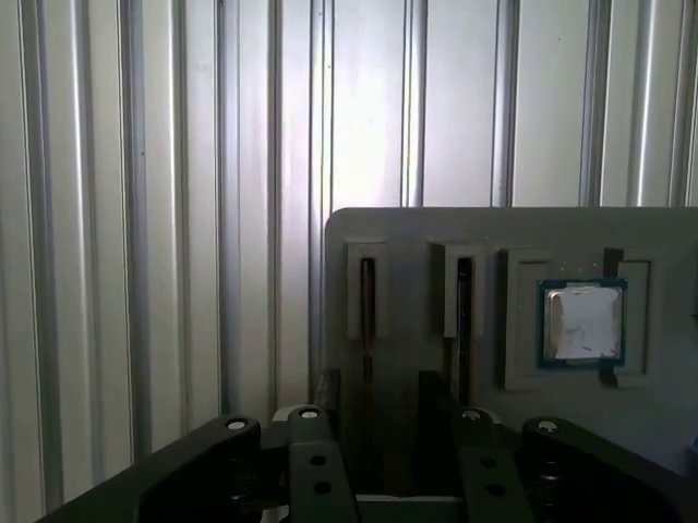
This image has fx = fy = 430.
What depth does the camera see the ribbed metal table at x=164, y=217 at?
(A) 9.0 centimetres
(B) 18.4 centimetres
B
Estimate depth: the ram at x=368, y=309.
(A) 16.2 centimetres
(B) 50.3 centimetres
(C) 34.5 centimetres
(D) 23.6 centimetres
A
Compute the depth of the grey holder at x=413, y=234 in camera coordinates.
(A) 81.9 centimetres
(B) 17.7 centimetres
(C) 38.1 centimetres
B
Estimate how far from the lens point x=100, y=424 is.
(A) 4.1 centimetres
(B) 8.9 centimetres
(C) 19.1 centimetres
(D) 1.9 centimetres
C
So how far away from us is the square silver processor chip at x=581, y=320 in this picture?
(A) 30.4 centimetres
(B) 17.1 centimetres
B
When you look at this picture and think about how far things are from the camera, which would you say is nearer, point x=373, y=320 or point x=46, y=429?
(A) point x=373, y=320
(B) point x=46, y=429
A
